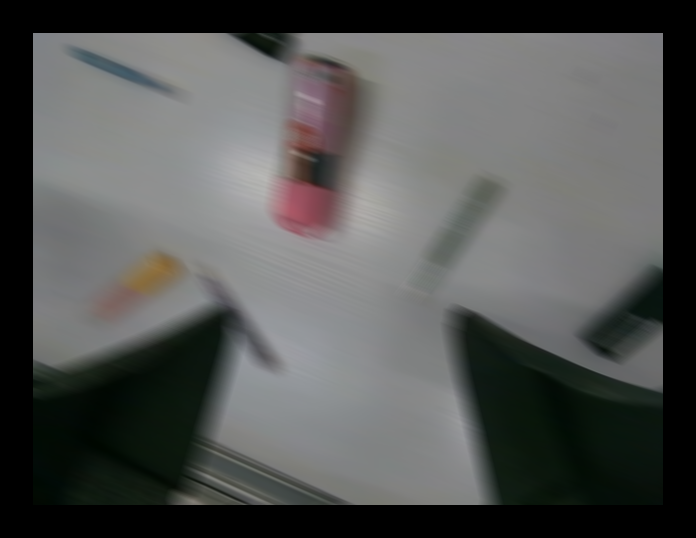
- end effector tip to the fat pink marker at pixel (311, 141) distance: 180 mm
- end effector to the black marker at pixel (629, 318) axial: 70 mm
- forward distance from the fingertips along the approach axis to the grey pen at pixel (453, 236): 133 mm
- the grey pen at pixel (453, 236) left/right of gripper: Right
